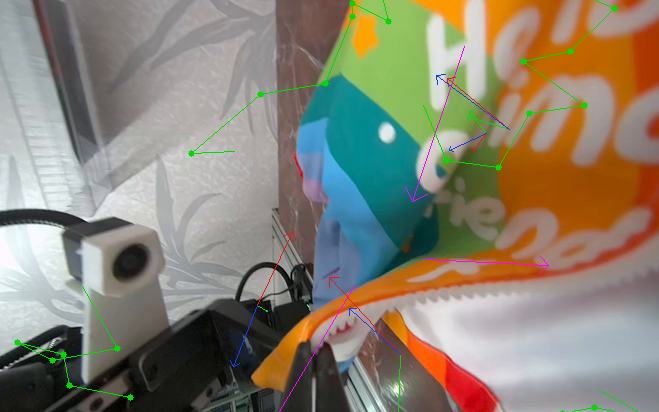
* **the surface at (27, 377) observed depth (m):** 0.15
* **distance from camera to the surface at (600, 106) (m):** 0.09
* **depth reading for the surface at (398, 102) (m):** 0.11
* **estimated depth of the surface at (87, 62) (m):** 0.41
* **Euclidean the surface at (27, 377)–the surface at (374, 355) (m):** 0.27
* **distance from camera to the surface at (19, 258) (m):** 0.46
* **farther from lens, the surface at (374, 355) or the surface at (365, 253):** surface at (374, 355)
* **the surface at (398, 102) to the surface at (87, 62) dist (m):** 0.58
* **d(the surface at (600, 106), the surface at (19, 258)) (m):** 0.81
